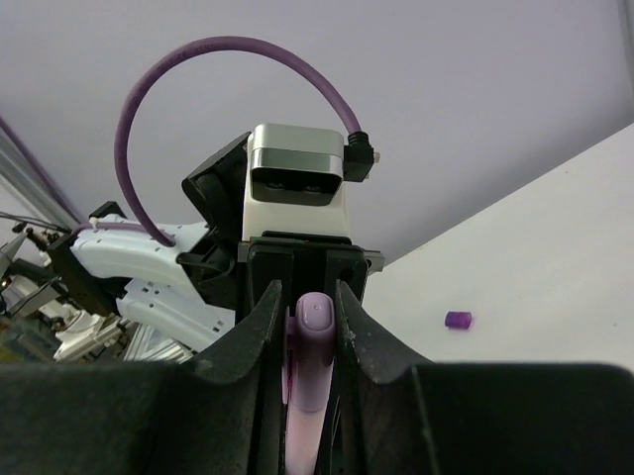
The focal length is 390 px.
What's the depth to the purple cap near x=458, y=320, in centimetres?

It's 53.7 cm away.

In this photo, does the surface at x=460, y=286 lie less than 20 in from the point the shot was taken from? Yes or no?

no

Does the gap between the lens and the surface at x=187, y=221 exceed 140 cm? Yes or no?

no

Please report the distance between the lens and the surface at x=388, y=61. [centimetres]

Approximately 64.6 cm.

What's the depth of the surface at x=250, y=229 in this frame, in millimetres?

It's 207 mm away.

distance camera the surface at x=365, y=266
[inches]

Maybe 7.6 in.

